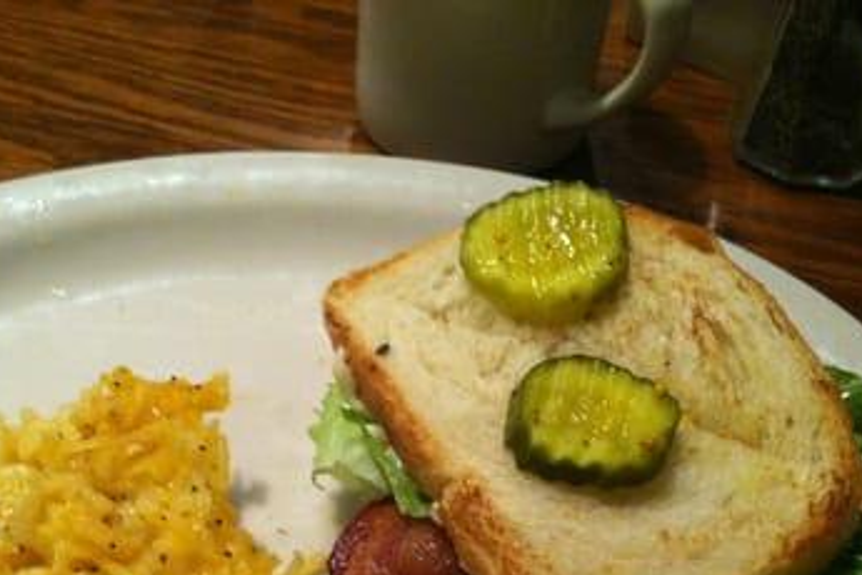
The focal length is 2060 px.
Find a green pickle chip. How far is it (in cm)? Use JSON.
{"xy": [590, 423], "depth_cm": 46.5}
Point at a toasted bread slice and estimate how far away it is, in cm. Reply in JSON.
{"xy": [625, 538], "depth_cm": 46.4}
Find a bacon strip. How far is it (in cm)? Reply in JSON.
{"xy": [393, 553], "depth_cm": 49.0}
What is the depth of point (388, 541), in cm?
49.3
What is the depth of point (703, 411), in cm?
49.0
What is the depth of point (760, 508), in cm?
47.1
